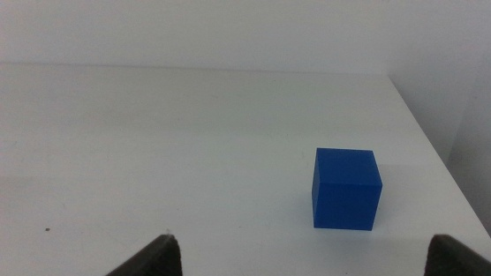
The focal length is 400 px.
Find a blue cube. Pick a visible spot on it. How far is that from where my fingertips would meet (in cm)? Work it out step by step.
Where the fingertips would meet: pixel (301, 268), depth ≈ 11.9 cm
Blue cube: pixel (348, 184), depth ≈ 30.4 cm
Ahead = object depth − fingertip depth = 30.4 − 11.9 = 18.5 cm
Right of the fingertips ≈ 4.7 cm
Down from the fingertips ≈ -1.4 cm
Distance = √(ahead² + right² + down²) = √(18.5² + 4.7² + (-1.4)²) = 19.1 cm
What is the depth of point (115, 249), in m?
0.303
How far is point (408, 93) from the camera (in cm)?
64.8
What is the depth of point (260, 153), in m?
0.422
